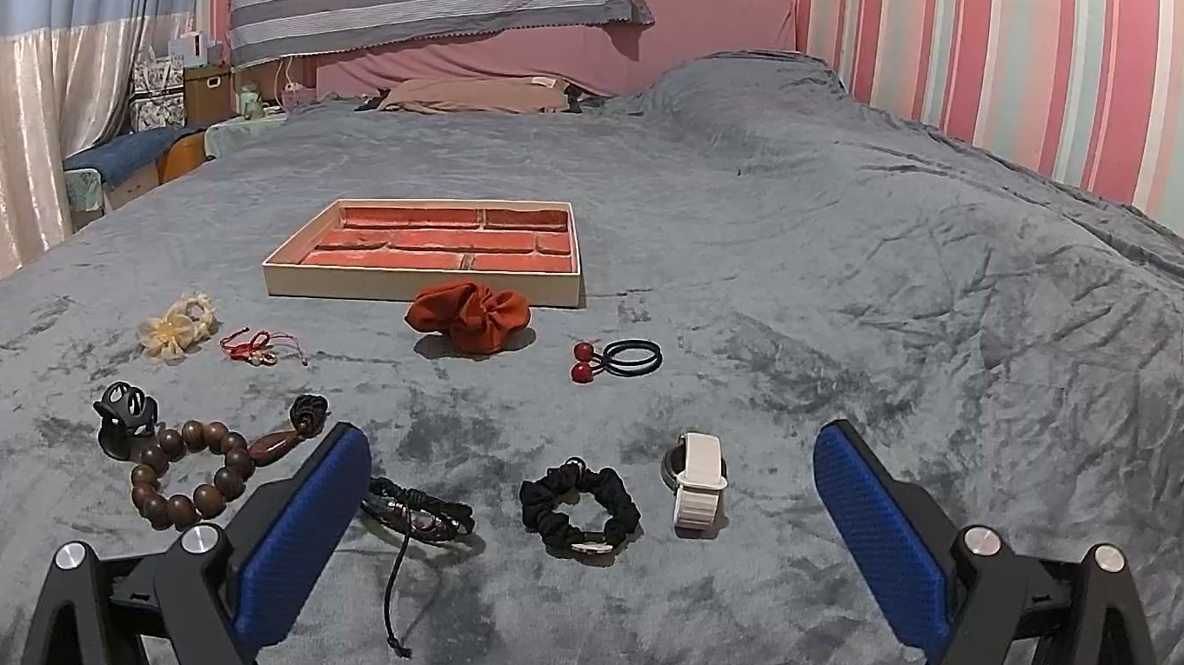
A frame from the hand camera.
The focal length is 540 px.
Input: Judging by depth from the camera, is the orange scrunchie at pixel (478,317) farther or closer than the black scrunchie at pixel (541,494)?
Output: farther
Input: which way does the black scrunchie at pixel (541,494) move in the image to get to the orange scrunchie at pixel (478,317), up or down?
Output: up
